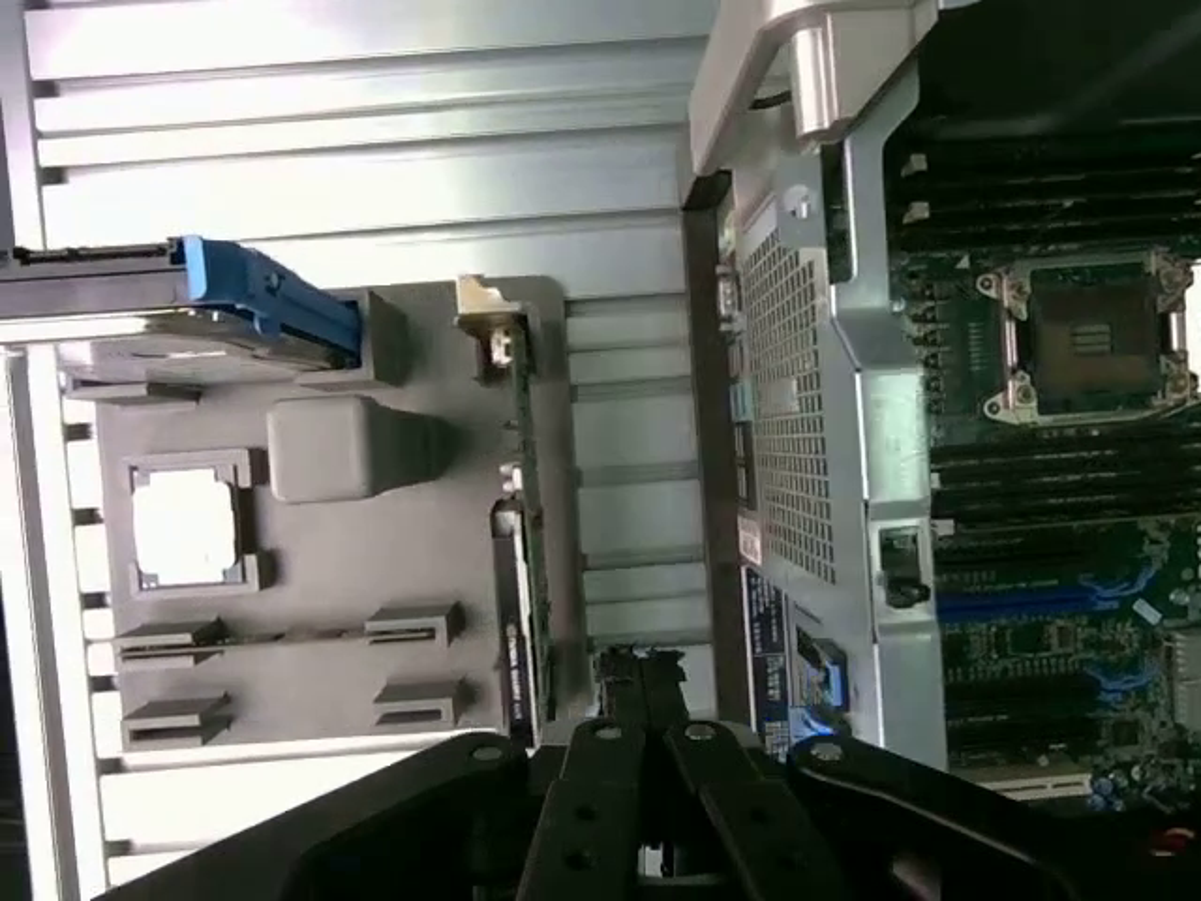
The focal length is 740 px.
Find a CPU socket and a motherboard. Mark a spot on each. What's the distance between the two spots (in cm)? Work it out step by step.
CPU socket: pixel (1094, 323), depth ≈ 32.9 cm
Motherboard: pixel (1044, 254), depth ≈ 32.8 cm
Offset in the image plane ≈ 3.9 cm
Depth offset = 32.9 − 32.8 = 0.1 cm
Straight-line distance = √(offset in the image plane² + depth offset²) = √(3.9² + 0.1²) = 3.9 cm
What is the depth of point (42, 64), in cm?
34.1
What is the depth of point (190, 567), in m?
0.33
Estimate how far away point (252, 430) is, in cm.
33.8
